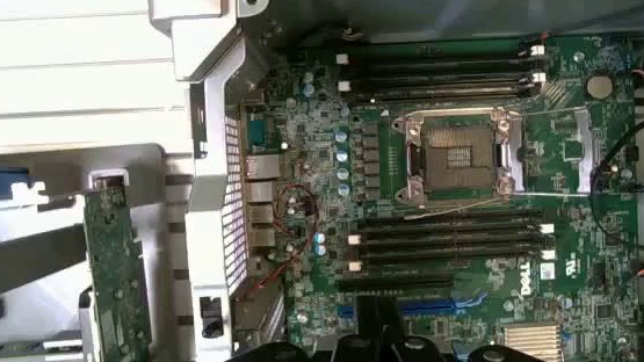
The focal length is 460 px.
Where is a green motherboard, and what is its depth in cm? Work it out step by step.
Location: (555, 287)
Edges: (276, 217), (589, 211)
Apparent size = √((589 - 276)² + (217 - 211)²) = 313 px
Real size ≈ 24.9 cm
Distance = focal length × real size / apparent size = 460 × 24.9 / 313 = 36.6 cm
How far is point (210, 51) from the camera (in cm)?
21.1
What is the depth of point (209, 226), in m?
0.21
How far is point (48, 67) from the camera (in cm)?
37.7
